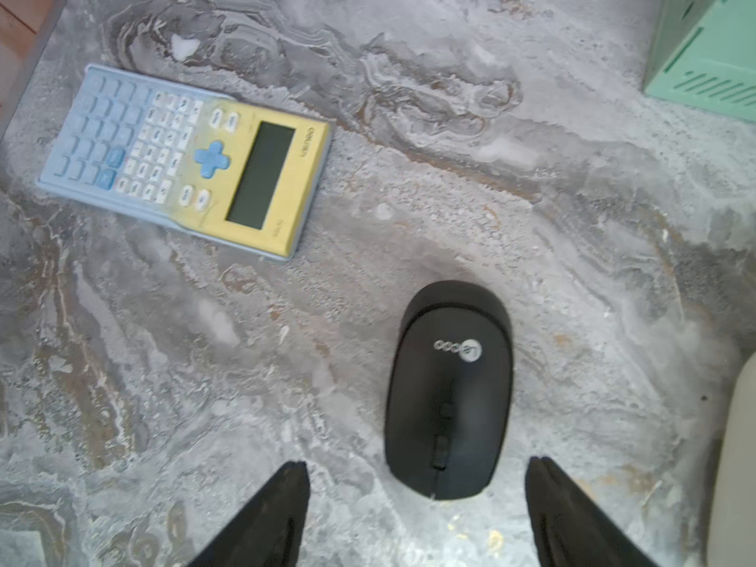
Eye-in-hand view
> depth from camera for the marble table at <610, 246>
About 176 millimeters.
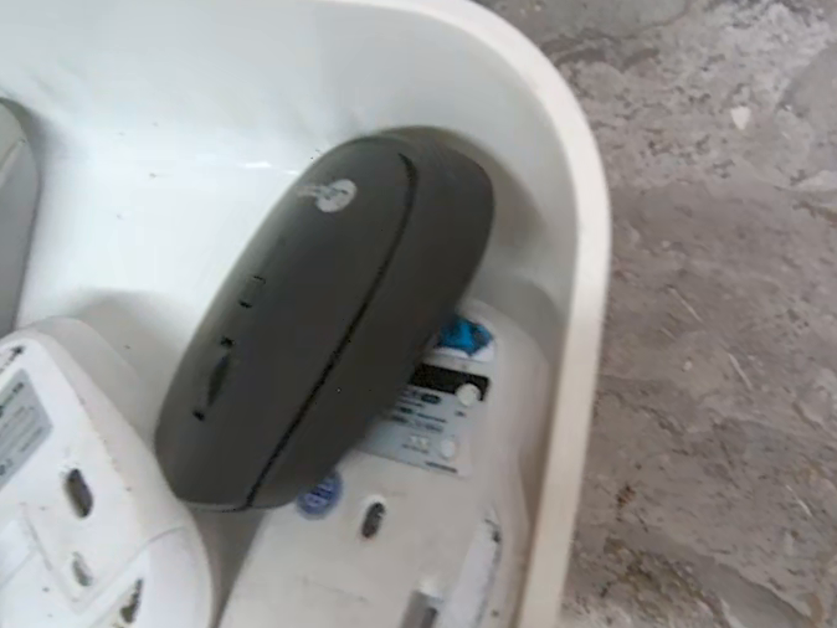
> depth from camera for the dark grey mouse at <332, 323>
About 173 millimeters.
